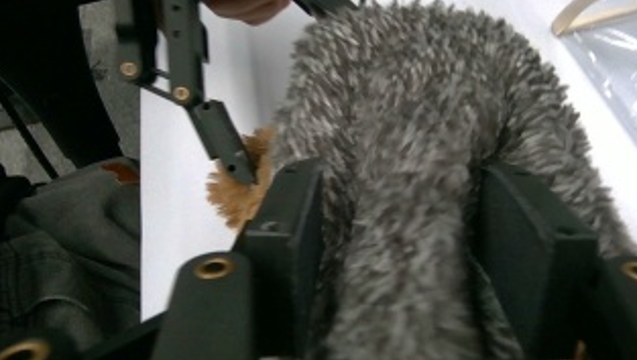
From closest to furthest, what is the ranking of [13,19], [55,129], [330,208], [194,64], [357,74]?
1. [330,208]
2. [357,74]
3. [194,64]
4. [13,19]
5. [55,129]

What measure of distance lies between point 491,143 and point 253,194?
0.11 m

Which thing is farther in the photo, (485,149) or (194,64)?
(194,64)

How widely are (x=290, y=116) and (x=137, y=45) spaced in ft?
0.29

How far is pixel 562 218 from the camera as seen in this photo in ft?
0.23

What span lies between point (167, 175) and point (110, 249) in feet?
0.38

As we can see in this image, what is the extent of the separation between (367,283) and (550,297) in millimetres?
31

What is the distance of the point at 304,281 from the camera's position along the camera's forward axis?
0.08 m

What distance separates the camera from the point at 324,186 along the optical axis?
0.337 feet

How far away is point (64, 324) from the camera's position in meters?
0.30

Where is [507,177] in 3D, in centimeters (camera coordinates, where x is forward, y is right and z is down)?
(8.4, 3.7, 0.0)

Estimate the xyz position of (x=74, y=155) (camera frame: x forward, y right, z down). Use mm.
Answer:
(549, -287, -30)

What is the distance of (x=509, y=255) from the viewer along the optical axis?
0.08 m

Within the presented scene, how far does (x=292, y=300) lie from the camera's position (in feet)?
0.24

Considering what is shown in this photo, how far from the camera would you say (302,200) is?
0.08 metres

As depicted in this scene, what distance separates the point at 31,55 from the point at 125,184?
0.512 ft

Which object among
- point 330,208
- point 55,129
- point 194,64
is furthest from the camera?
point 55,129

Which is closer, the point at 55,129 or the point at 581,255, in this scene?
the point at 581,255

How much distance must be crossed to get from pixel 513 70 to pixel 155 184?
9.10 inches

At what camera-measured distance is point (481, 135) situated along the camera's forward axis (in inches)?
4.07

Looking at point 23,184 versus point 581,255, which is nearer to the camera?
point 581,255

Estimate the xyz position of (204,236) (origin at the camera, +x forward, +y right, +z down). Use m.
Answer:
(0.267, -0.066, 0.033)

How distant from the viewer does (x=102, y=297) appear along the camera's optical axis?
1.160 ft
